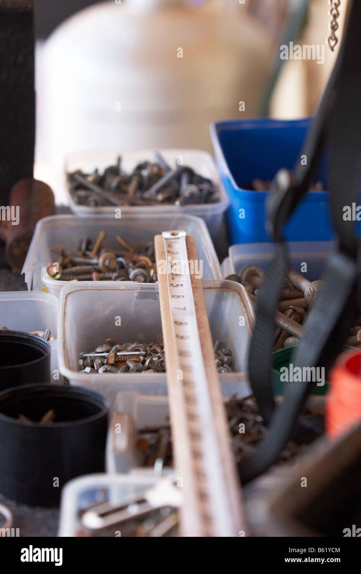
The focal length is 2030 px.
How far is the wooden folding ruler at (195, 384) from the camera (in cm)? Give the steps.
Endpoints: (177, 230), (214, 535)
Actual span ≈ 17.7 cm
Span in pixels = sqrt((214 - 177)^2 + (535 - 230)^2) = 307 px
Depth = focal length * actual span / span in pixels = 2030 * 17.7 / 307 = 117.0 cm
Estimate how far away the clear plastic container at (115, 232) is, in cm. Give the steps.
Endpoints: (22, 269), (215, 249)
Actual span ≈ 14.1 cm
Span in pixels = sqrt((215 - 22)^2 + (269 - 249)^2) = 194 px
Depth = focal length * actual span / span in pixels = 2030 * 14.1 / 194 = 147.5 cm
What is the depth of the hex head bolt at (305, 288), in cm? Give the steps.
Endpoints: (288, 274), (320, 285)
Actual span ≈ 2.3 cm
Span in pixels = sqrt((320 - 288)^2 + (285 - 274)^2) = 34 px
Depth = focal length * actual span / span in pixels = 2030 * 2.3 / 34 = 137.3 cm
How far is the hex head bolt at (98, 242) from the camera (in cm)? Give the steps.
Endpoints: (103, 230), (93, 256)
Actual span ≈ 2.0 cm
Span in pixels = sqrt((103 - 93)^2 + (256 - 230)^2) = 28 px
Depth = focal length * actual span / span in pixels = 2030 * 2.0 / 28 = 145.0 cm
